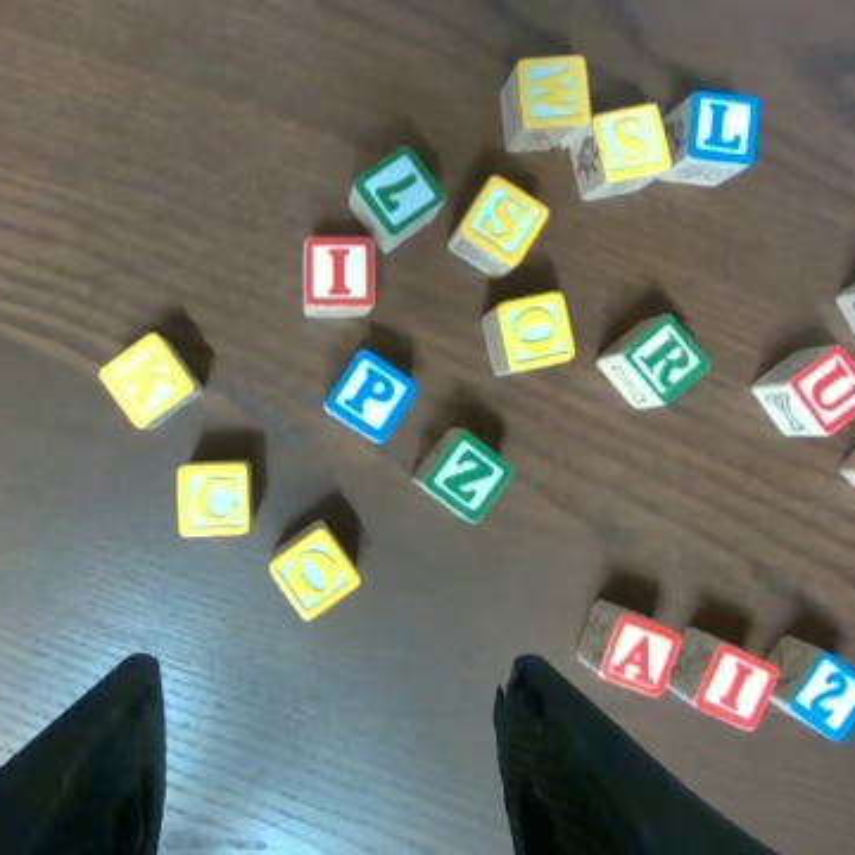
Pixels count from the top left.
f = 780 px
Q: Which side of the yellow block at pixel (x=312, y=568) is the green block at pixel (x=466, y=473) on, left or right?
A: right
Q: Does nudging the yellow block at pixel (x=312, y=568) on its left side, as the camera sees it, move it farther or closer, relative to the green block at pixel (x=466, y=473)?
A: closer
